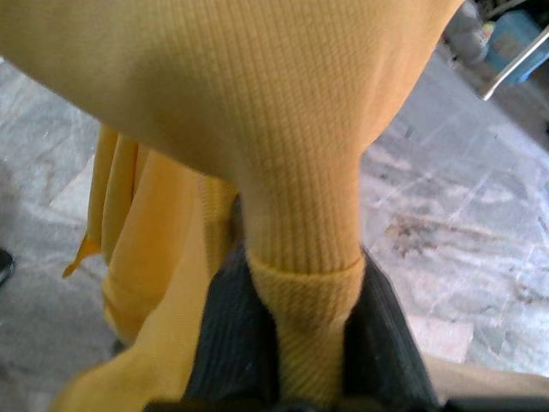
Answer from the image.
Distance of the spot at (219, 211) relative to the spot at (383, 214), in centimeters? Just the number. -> 102.4
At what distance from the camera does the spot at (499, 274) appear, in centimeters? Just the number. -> 112.7
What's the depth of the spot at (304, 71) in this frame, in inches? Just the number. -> 2.2
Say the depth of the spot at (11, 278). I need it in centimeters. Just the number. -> 66.9
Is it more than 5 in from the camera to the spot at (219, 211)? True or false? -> False
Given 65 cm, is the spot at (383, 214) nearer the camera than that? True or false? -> False
